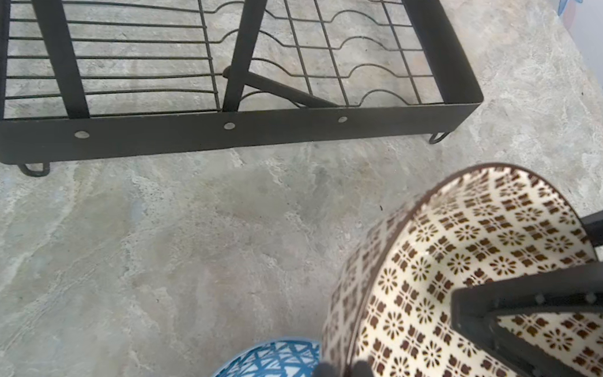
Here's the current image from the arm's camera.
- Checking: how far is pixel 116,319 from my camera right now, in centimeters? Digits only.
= 28.8
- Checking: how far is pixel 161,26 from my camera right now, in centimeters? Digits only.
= 37.0
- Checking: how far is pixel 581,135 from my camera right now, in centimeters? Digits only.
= 50.4
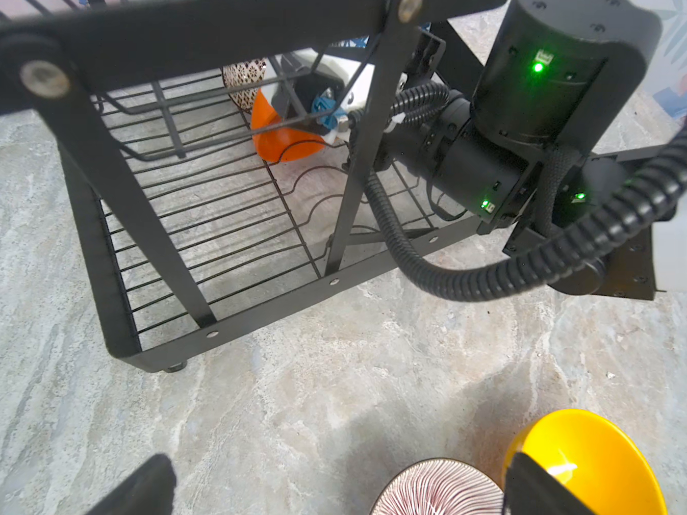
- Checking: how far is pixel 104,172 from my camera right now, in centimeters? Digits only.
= 10.0
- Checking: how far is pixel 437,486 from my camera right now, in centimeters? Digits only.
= 24.6
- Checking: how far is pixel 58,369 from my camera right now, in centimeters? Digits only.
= 26.2
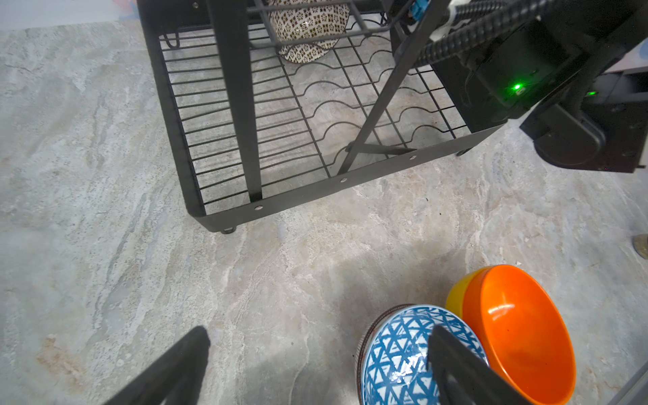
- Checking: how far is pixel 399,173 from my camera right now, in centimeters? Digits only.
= 33.7
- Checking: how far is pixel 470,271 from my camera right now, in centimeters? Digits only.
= 31.1
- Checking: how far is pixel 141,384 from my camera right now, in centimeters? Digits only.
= 6.4
